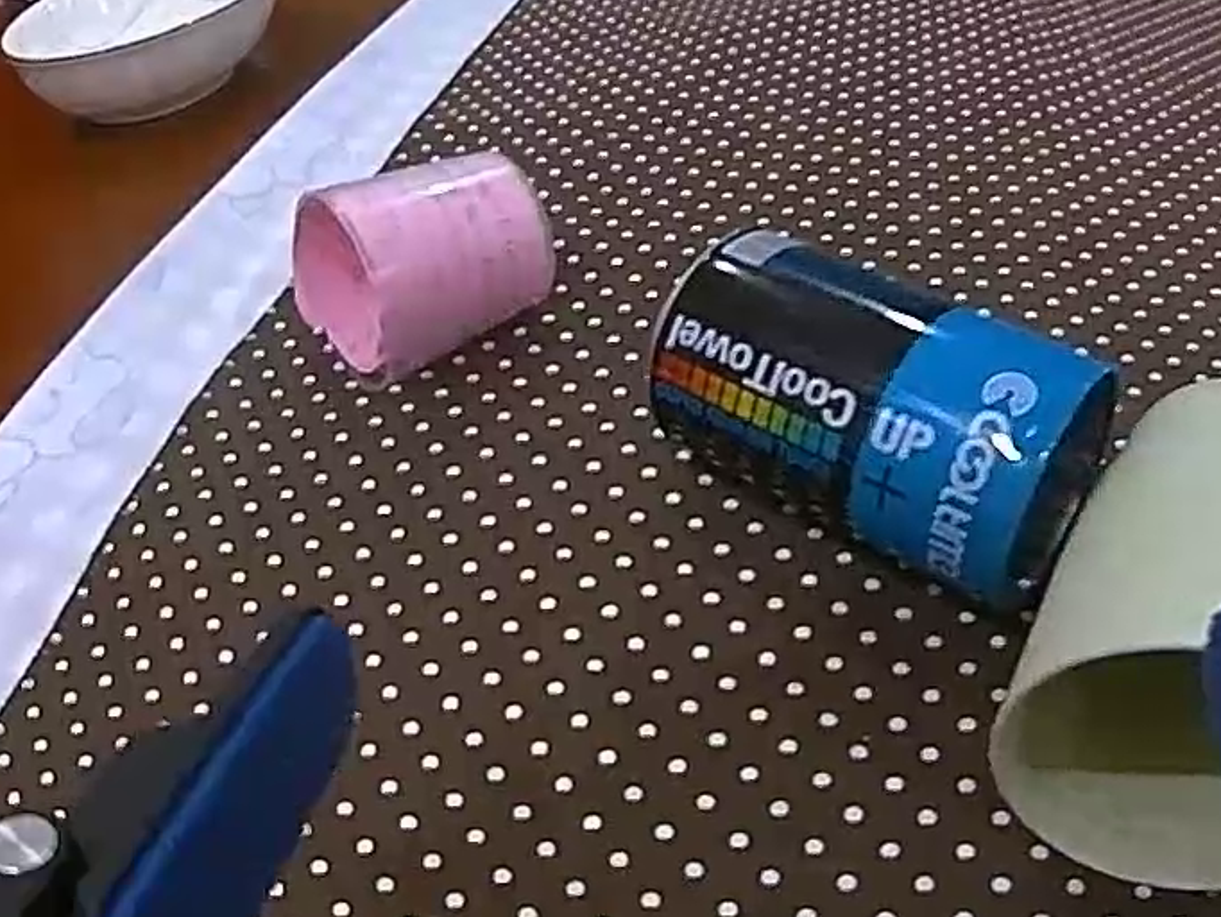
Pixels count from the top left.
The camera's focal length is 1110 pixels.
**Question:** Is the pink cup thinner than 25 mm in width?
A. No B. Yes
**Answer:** A

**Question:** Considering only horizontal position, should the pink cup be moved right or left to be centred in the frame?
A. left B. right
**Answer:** B

